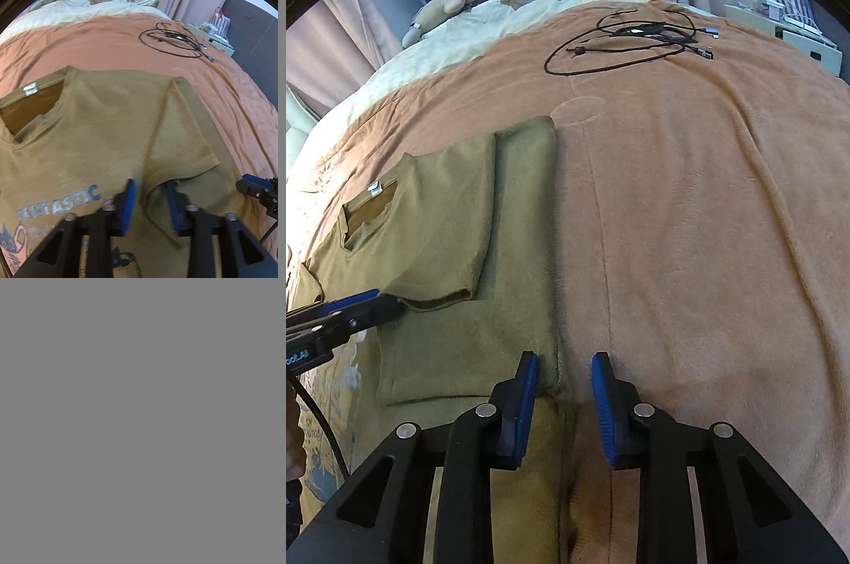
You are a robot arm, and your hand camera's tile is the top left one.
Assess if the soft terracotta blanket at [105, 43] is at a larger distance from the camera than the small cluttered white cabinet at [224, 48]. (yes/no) no
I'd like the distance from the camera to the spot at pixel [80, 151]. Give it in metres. 0.132 metres
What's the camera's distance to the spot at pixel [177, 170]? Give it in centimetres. 12.5 centimetres
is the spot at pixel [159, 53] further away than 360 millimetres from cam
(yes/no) no
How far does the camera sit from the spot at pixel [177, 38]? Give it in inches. 13.6 inches
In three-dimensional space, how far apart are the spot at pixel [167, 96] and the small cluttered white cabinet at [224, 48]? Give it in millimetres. 1240 millimetres
